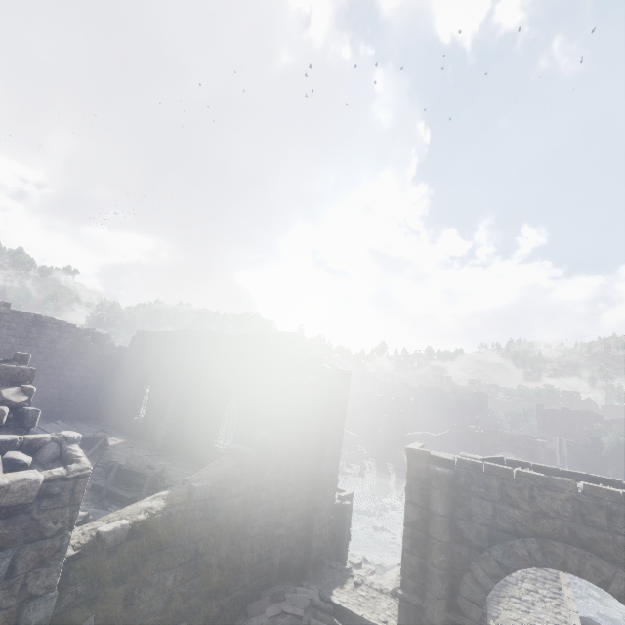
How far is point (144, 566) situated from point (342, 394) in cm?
842

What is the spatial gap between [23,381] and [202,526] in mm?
5584

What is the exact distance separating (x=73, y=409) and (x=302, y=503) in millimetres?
19749

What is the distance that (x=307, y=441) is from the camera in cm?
1173

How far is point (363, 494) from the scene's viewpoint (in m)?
31.5

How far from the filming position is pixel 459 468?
8906 millimetres

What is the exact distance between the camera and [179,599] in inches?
287

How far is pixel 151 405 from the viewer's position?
19750 millimetres

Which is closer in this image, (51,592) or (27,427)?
(51,592)

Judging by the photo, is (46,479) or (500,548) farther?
(500,548)

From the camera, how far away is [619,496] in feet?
23.9

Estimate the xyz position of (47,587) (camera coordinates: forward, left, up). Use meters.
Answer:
(5.10, 4.33, -4.48)

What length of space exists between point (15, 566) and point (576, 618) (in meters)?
20.1

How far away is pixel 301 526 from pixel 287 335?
25.3 ft

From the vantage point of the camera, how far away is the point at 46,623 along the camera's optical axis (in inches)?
199

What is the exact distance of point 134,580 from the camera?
255 inches

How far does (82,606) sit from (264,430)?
546 centimetres

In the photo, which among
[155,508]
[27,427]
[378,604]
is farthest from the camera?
[378,604]

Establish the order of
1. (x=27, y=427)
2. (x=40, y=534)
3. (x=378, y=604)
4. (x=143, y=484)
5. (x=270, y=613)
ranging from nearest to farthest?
(x=40, y=534)
(x=27, y=427)
(x=270, y=613)
(x=378, y=604)
(x=143, y=484)

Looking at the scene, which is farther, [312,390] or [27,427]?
[312,390]

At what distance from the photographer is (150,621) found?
6.73 metres

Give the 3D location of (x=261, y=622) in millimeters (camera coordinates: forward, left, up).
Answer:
(8477, 1391, -8410)

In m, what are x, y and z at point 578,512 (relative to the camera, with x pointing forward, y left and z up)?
(7.53, -6.41, -4.81)
